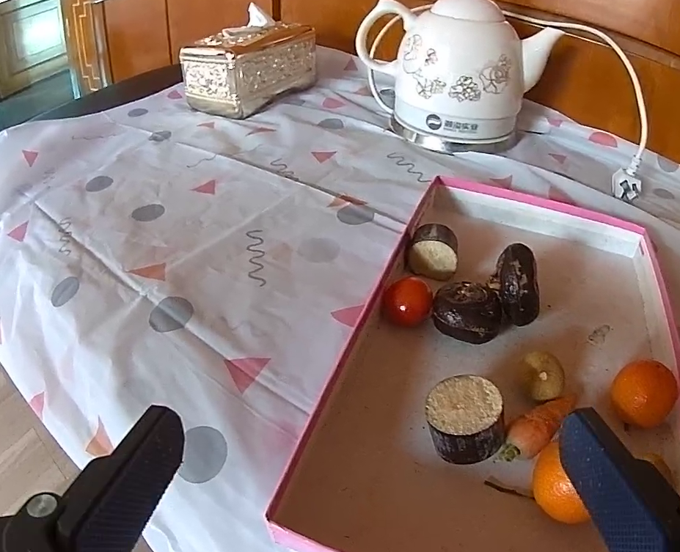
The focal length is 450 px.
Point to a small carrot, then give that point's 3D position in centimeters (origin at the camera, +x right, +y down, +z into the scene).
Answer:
(538, 421), at (9.3, 6.9, 19.0)

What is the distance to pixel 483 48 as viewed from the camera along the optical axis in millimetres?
401

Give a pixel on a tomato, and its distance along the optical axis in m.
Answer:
[406,299], 0.253 m

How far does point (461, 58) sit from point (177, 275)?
338 mm

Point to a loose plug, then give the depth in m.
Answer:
(626, 186), 0.398 m

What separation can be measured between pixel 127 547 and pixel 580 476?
101mm

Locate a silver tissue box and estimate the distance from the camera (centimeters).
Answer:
(247, 67), 51.6 centimeters

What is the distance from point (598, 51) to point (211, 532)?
0.606m

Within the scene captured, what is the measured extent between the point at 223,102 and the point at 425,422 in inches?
19.10

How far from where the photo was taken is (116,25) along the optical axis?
3.443 ft

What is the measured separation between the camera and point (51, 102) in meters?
2.544

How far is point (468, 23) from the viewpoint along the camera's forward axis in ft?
1.312

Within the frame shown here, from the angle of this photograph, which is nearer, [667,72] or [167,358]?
[167,358]

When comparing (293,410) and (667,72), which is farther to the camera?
(667,72)

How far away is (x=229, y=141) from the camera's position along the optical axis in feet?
1.608

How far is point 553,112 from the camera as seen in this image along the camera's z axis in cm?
50.9

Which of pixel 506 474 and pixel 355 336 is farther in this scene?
pixel 355 336

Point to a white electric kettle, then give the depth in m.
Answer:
[458, 73], 0.415 m

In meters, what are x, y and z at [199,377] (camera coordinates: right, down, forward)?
(-0.079, 0.056, 0.238)

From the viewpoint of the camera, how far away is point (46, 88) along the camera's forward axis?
9.463 ft

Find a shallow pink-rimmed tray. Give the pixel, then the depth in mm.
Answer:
(661, 293), 251 mm

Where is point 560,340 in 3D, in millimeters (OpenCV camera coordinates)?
(136, 40, 255)

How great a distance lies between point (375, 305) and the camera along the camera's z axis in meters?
0.252
